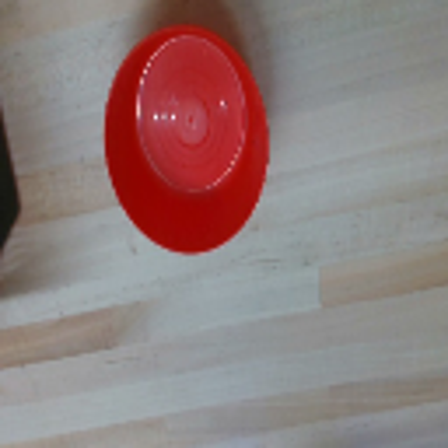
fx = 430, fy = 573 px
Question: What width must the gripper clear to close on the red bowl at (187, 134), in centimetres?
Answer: 11.9 cm.

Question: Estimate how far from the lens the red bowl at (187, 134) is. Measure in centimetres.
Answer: 34.3 cm.

